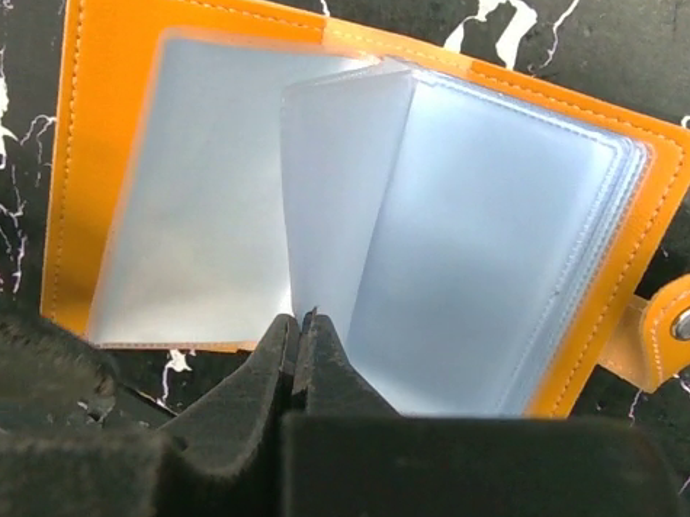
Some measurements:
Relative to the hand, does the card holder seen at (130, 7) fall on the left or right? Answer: left
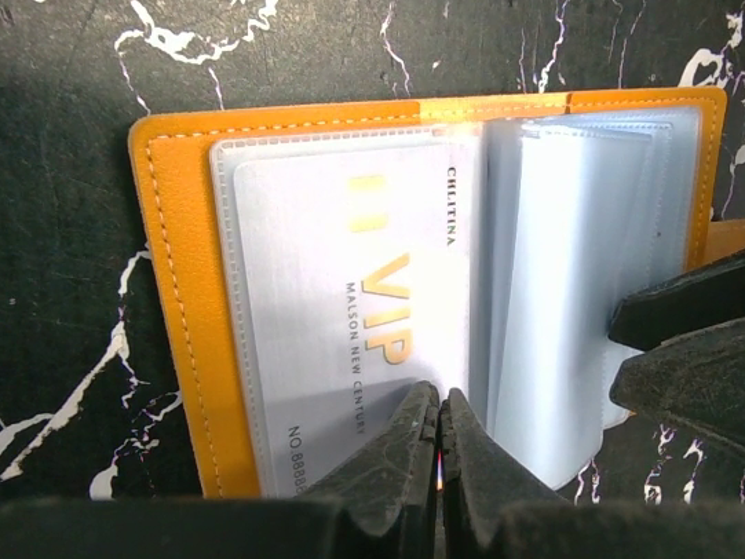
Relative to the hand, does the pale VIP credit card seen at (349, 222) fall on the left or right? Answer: left
